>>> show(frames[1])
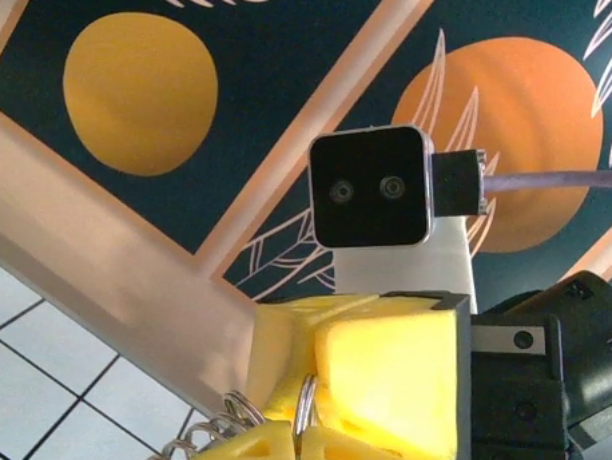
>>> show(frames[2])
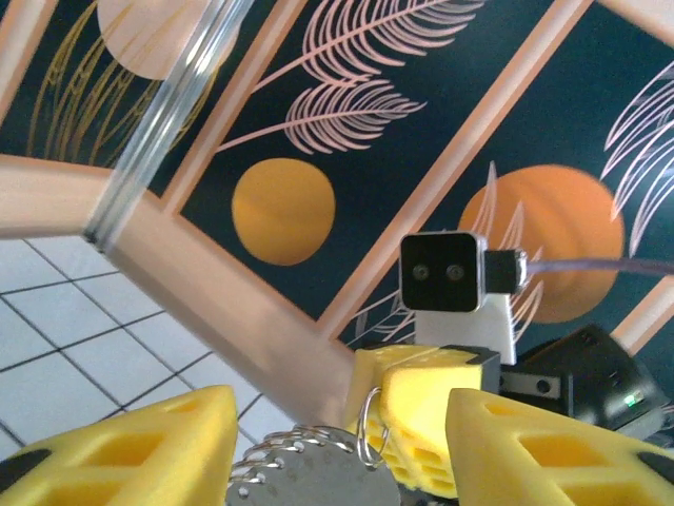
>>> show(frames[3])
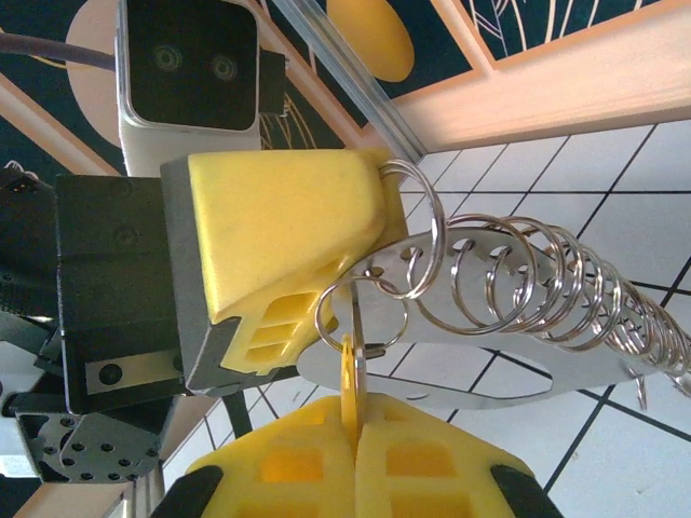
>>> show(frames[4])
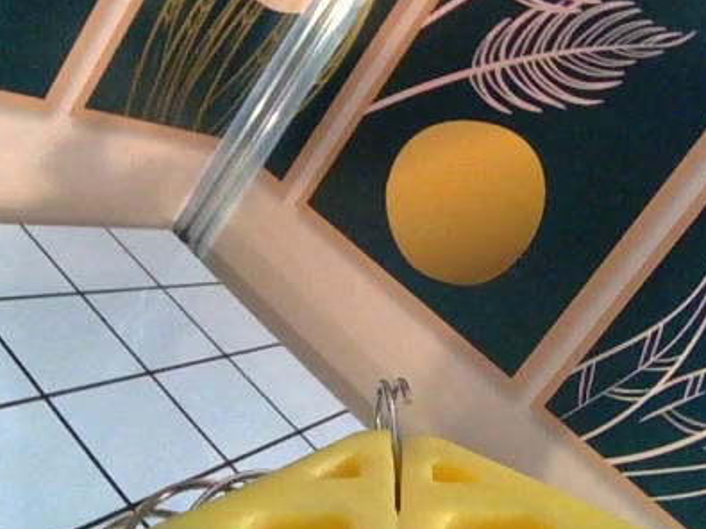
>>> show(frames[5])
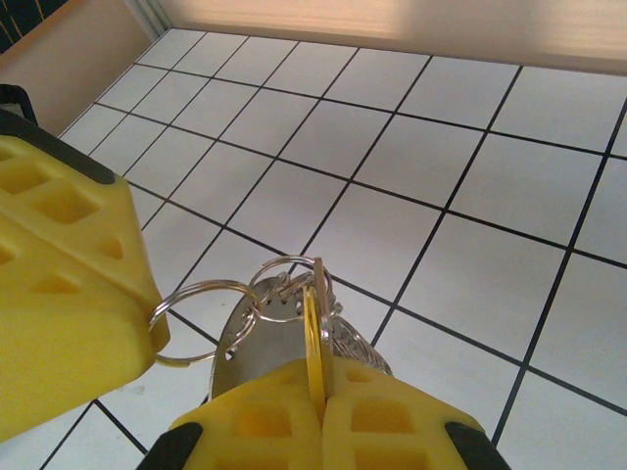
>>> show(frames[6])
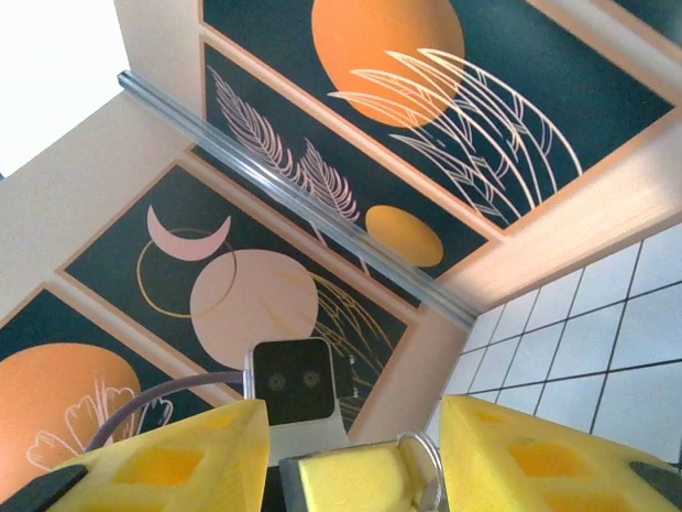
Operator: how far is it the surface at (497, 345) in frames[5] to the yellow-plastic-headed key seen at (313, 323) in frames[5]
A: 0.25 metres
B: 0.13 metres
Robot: A
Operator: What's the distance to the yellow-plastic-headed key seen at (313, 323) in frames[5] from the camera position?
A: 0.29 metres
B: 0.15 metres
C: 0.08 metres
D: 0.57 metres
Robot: C
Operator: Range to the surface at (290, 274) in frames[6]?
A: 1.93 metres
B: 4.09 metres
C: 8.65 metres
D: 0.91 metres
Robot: D
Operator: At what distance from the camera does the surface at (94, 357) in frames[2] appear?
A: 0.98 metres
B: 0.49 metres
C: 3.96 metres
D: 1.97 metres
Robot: B
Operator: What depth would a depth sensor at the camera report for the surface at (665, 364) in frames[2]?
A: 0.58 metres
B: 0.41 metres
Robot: A
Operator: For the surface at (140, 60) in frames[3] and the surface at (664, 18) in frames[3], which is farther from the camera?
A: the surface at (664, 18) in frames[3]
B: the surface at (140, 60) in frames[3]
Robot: A
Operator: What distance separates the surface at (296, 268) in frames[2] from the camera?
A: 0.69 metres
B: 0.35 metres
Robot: A
